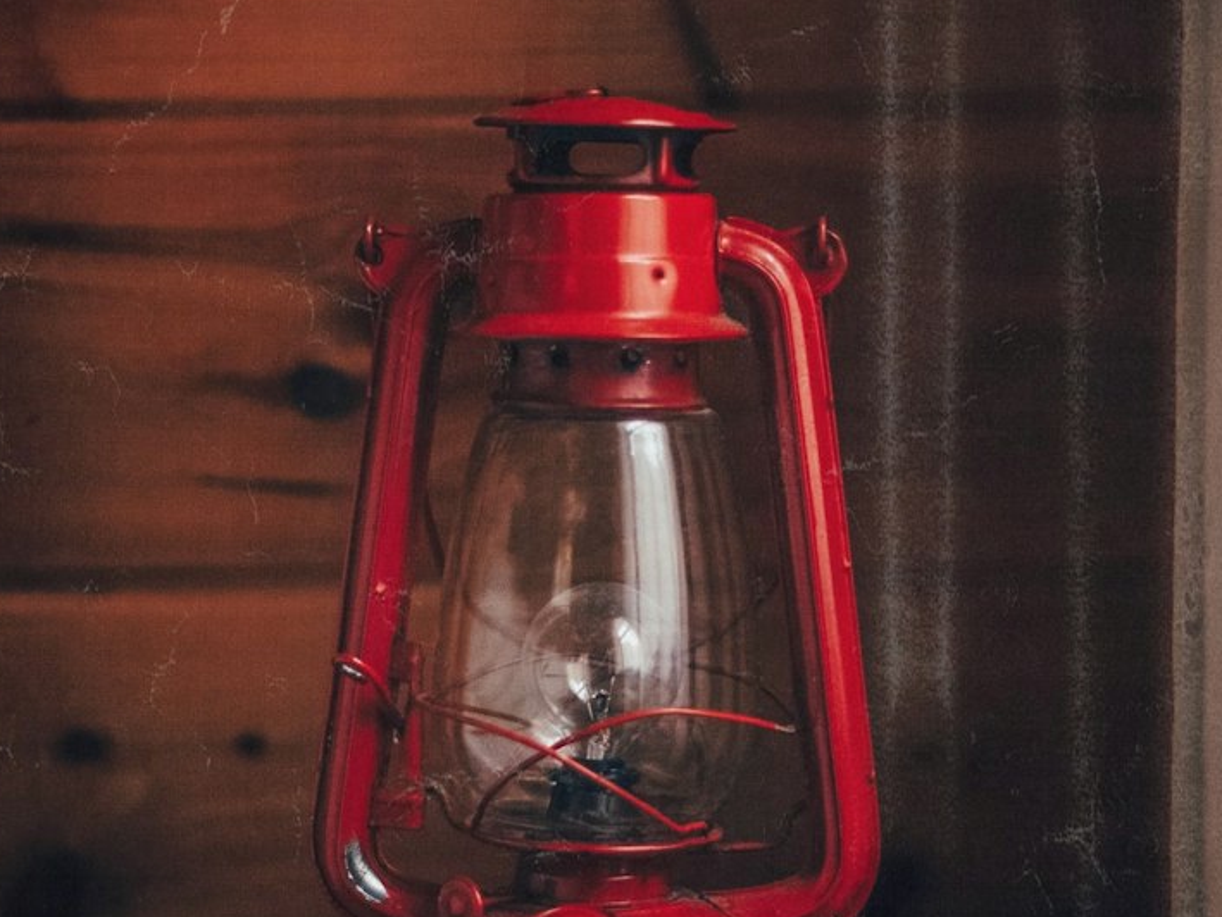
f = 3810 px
Measure longest side of the lantern top cap. -> Roughly 59 millimetres.
How far would I have to move to get from the red kerosene lantern near <597, 643> to the lantern top cap near <602, 116> in a straight line? -> Roughly 131 millimetres.
